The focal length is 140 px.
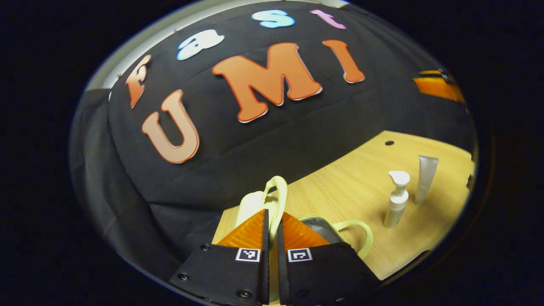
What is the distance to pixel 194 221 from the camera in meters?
0.476
